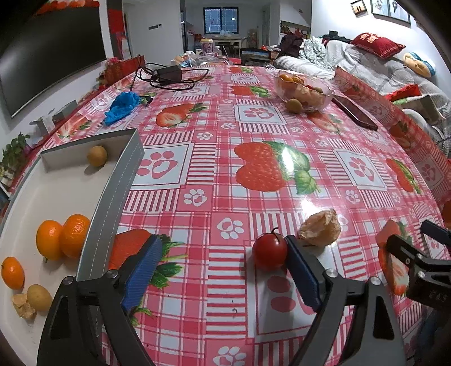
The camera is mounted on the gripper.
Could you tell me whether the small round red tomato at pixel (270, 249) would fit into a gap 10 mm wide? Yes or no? No
